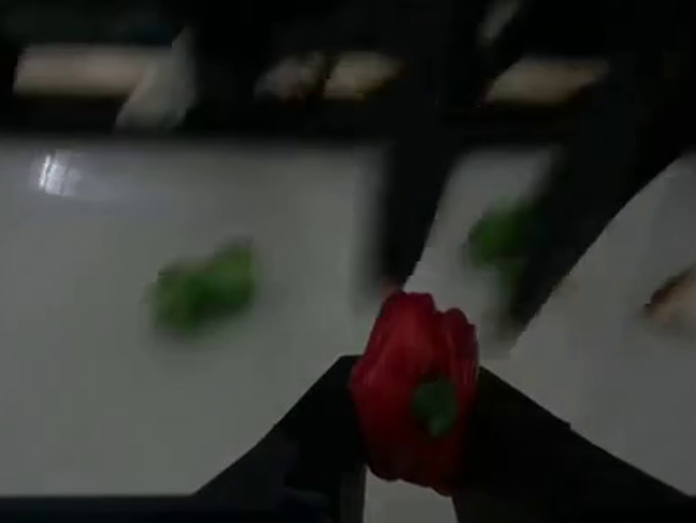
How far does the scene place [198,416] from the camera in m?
0.241

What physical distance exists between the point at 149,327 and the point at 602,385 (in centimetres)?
21.6

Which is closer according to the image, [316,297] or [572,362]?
[572,362]

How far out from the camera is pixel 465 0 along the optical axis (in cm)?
11.2

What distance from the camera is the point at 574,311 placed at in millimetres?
282

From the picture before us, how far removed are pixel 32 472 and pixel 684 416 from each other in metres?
0.267

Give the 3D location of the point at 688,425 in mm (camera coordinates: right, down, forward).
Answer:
(141, 68, 228)

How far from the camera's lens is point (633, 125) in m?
0.102

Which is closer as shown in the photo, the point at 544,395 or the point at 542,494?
the point at 542,494

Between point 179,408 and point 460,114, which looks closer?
point 460,114

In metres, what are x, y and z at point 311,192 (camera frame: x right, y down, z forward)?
(-0.025, -0.046, 0.387)

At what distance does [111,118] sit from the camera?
44.3cm

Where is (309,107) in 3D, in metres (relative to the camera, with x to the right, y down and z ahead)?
(-0.030, -0.117, 0.443)

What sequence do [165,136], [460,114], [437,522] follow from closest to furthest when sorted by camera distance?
1. [460,114]
2. [437,522]
3. [165,136]

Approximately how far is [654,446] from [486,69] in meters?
0.179

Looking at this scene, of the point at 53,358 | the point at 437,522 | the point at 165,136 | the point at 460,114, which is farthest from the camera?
the point at 165,136

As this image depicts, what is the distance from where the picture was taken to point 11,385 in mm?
257

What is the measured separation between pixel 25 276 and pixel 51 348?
0.212ft

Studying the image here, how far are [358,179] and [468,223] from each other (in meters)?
0.089

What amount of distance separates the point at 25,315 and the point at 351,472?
0.281 meters

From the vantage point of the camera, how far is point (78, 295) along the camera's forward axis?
304 mm

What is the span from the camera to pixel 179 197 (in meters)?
0.379

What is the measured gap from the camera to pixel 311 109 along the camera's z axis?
442 mm
